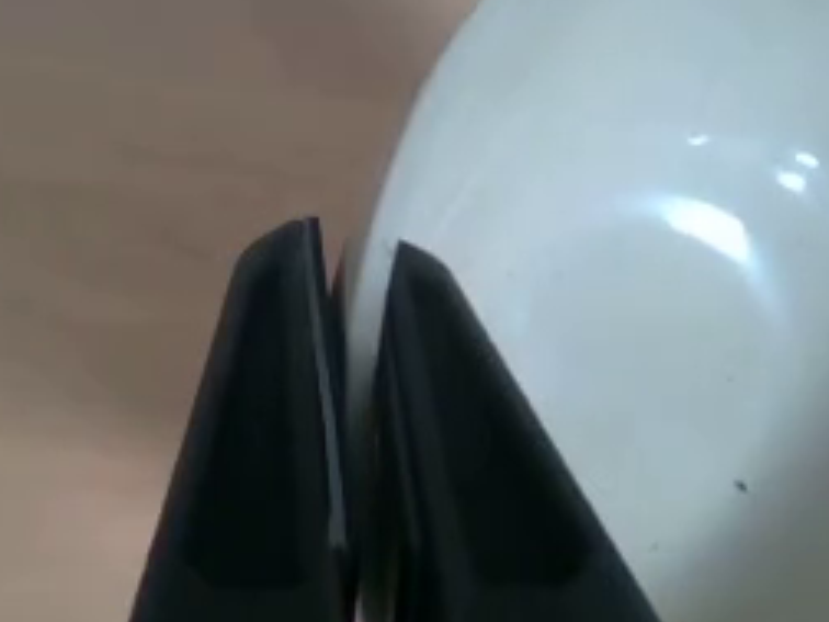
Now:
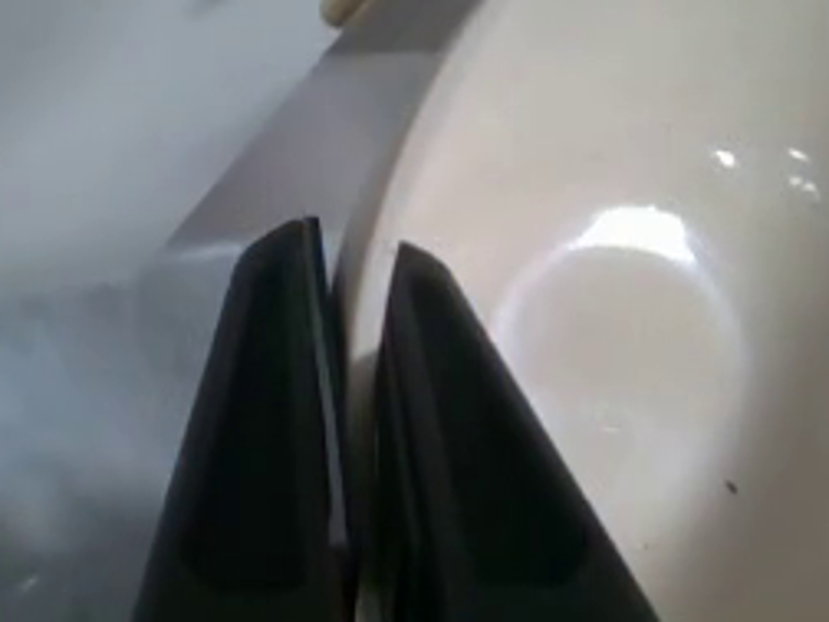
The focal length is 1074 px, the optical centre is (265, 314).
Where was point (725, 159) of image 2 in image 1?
moved
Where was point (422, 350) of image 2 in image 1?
on the gripper
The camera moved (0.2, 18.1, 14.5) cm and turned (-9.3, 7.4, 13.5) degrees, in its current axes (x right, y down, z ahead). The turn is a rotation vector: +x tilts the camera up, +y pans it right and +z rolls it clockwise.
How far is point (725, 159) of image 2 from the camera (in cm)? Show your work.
In image 1: it moved, so can't triangulate
Depth ≈ 17.1 cm
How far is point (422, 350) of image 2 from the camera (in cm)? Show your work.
In image 1: it moves with the camera, so can't triangulate
Depth ≈ 9.9 cm
